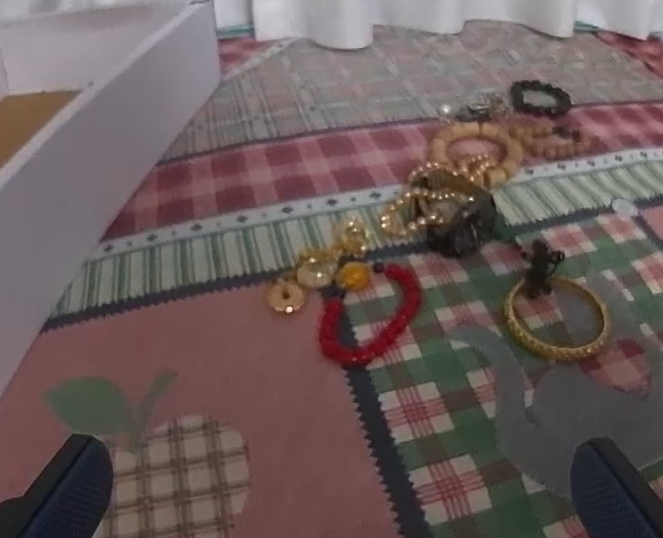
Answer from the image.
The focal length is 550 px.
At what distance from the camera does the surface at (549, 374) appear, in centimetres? 28.3 centimetres
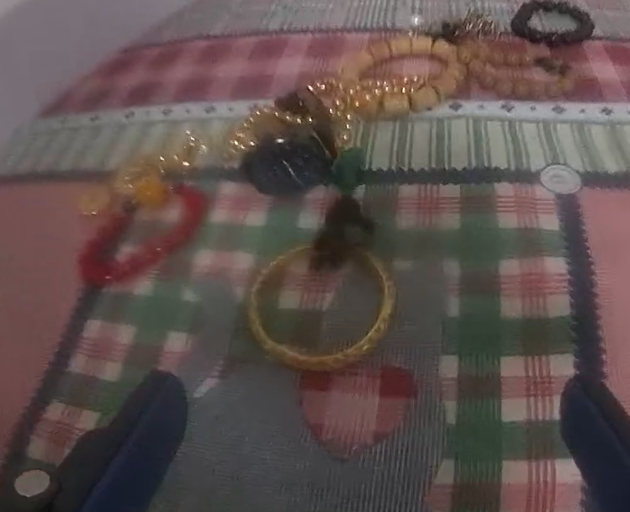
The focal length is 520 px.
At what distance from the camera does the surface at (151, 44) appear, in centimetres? 42.3 centimetres
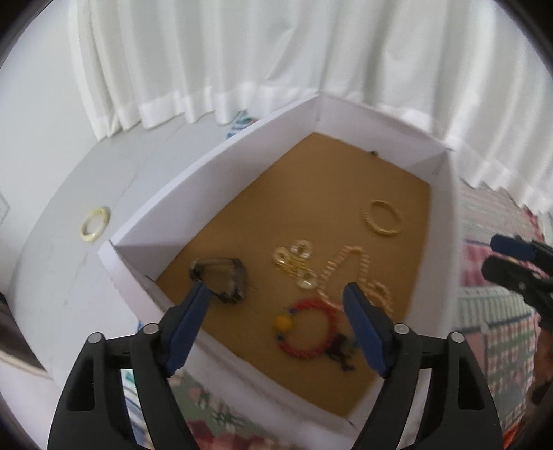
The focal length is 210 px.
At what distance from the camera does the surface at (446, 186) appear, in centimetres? 25.5 centimetres
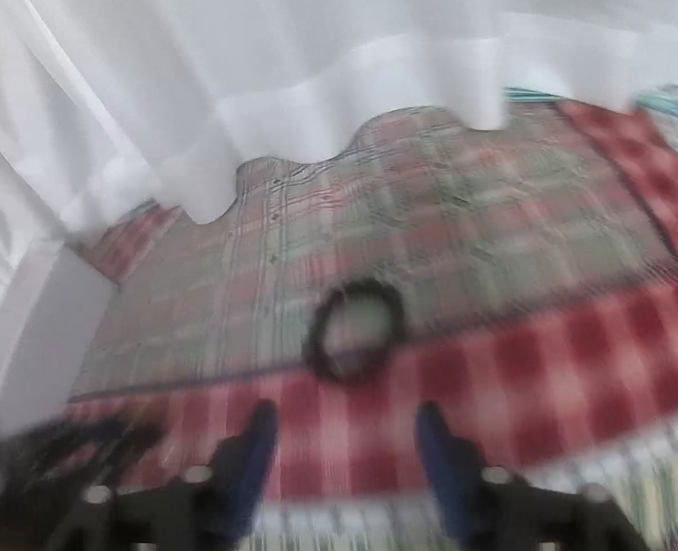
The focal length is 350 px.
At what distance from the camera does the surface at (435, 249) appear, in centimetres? 23.4 centimetres
